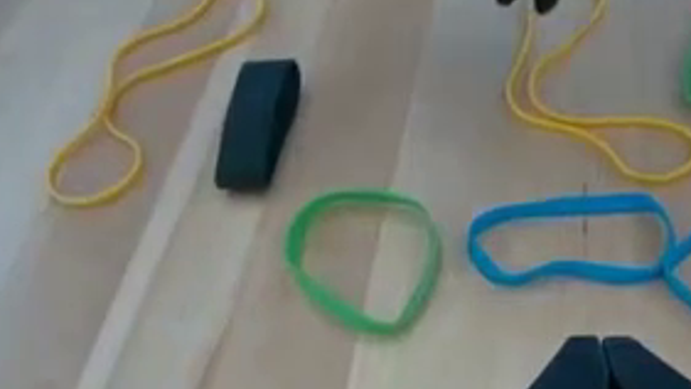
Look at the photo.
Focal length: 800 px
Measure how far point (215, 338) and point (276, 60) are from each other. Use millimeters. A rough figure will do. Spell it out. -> one hundred nineteen millimetres
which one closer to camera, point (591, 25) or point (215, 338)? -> point (215, 338)
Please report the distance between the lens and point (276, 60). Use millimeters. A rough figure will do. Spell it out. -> three hundred thirty-nine millimetres
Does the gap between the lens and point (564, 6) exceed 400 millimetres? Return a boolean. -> false
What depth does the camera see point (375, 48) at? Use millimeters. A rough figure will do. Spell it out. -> three hundred fifty-four millimetres
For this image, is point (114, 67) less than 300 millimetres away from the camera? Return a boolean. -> false
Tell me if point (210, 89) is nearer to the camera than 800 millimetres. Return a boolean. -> true
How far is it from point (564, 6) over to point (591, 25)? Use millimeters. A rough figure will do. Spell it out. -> eighteen millimetres
